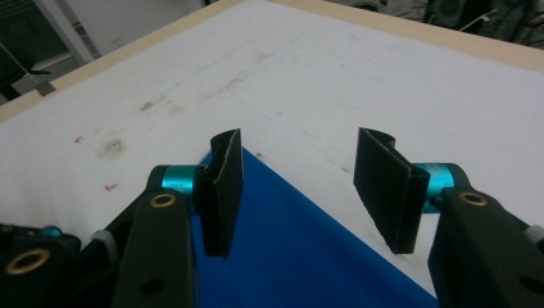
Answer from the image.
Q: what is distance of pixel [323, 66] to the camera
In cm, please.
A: 32.7
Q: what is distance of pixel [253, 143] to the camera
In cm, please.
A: 26.1
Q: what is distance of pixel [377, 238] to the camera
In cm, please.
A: 18.5
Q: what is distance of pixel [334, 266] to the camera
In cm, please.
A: 17.4
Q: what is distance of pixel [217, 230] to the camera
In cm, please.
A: 8.0
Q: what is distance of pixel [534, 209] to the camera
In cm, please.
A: 18.1
